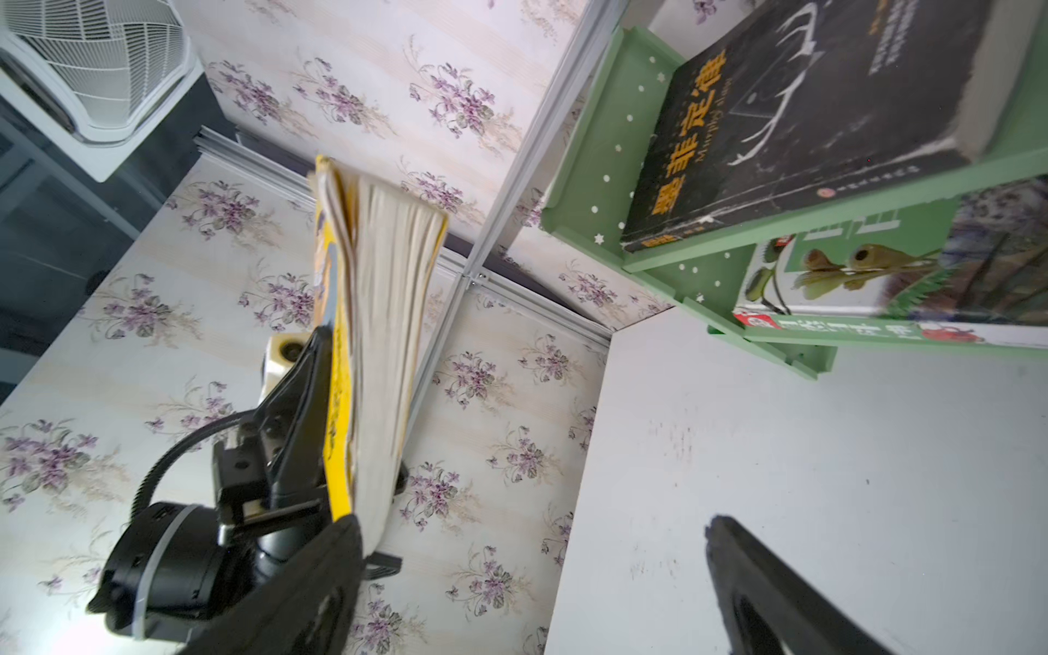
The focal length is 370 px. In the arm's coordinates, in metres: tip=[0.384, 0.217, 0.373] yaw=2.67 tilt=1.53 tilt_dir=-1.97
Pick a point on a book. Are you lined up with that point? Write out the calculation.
Book: pixel (838, 99)
Going straight down, the gripper lands: right of the image
Error right in the image ≈ 0.138 m (measured parallel to the ground, though from here the point appears left of the landing spot)
Error up in the image ≈ 0.123 m
Image right, in the arm's axes = (cos(yaw), sin(yaw)) = (cos(2.67), sin(2.67)) = (-0.891, 0.454)
Image up, in the arm's axes = (-sin(yaw), cos(yaw)) = (-0.454, -0.891)
Move = error right × image right + error up × image up = 0.138 × (-0.891, 0.454) + 0.123 × (-0.454, -0.891) = (-0.179, -0.047) m
Target = tip + move = (0.384, 0.217) + (-0.179, -0.047) = (0.205, 0.170) m
Distance to move = √((-0.179)² + (-0.047)²) = 0.185 m
Lined up (within 0.02 m)? 0.185 ≥ 0.02, so no
